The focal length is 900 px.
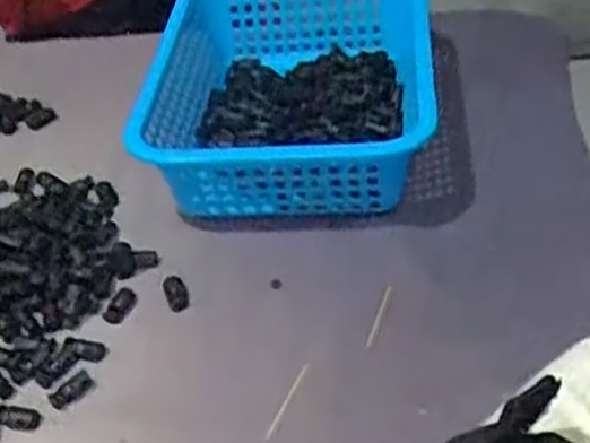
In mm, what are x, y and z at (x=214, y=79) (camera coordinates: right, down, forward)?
(-73, -128, 811)

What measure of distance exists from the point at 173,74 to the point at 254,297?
0.729 ft

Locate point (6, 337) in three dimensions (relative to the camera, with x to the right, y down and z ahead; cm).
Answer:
(-19.3, 7.7, 59.8)

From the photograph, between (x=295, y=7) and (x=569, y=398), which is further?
(x=295, y=7)

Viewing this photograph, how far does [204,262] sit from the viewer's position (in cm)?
63.3

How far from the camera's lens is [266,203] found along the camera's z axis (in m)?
0.665

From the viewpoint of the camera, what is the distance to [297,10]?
84.4 cm

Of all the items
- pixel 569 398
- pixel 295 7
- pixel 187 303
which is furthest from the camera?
pixel 295 7

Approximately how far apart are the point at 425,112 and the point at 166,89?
21.2 cm

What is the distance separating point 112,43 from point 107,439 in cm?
55.9

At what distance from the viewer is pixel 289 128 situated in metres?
0.734

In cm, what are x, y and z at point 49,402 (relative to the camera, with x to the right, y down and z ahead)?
(-15.2, 11.2, 55.2)

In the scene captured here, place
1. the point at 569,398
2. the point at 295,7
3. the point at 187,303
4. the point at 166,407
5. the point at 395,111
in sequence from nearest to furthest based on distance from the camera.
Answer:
the point at 569,398, the point at 166,407, the point at 187,303, the point at 395,111, the point at 295,7

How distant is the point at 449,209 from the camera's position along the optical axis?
0.688 metres

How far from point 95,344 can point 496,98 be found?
541mm

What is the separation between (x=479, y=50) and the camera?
888mm

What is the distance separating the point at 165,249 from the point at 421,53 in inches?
9.56

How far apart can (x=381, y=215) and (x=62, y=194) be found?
0.251 m

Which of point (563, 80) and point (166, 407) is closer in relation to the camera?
point (166, 407)

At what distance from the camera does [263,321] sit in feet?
1.953

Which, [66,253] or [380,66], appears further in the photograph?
[380,66]

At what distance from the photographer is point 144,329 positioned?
1.952 ft

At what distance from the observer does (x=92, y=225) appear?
2.225 feet
